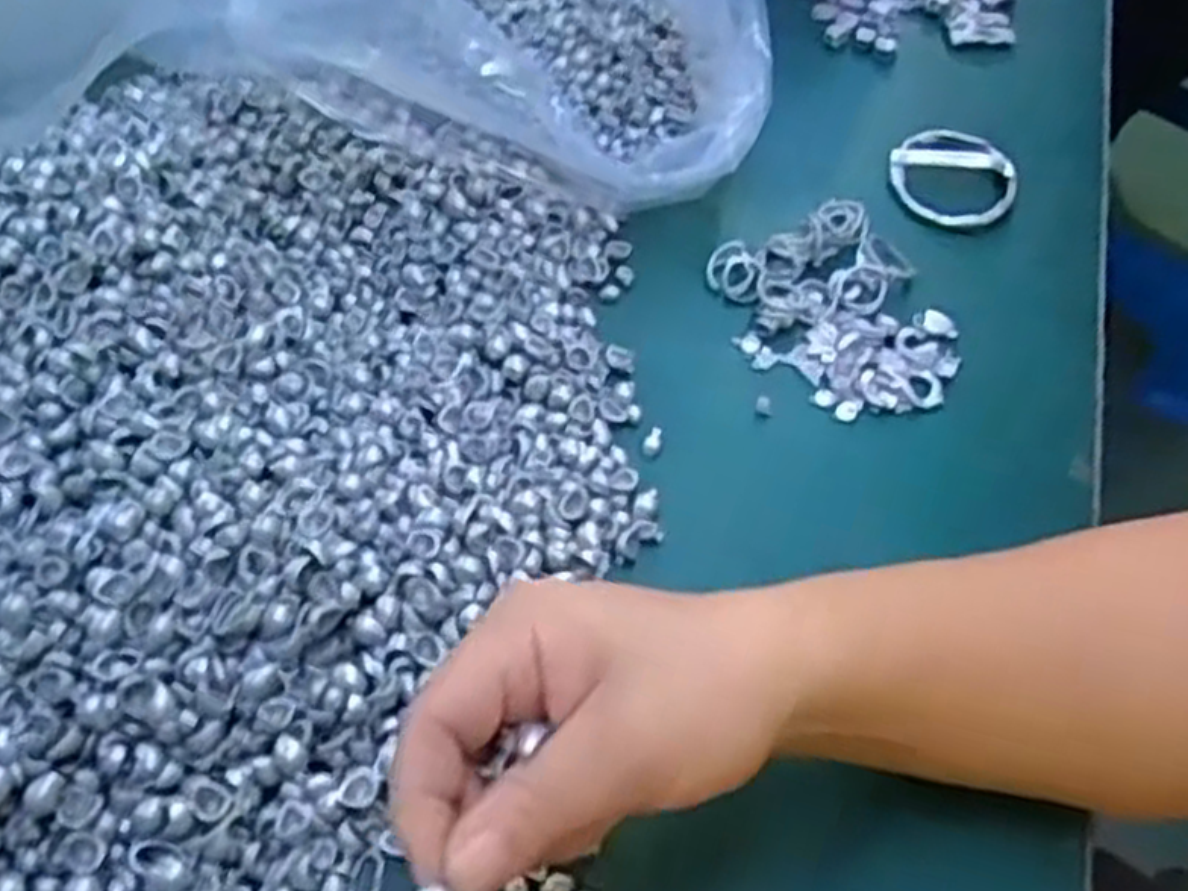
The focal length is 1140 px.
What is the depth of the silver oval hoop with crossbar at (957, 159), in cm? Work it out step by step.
Opposite edges: (887, 181), (1018, 181)
Actual span ≈ 6.0 cm
Span in pixels = 1018 − 887 = 131 px
Depth = focal length × actual span ÷ span in pixels = 1140 × 6.0 ÷ 131 = 52.2 cm
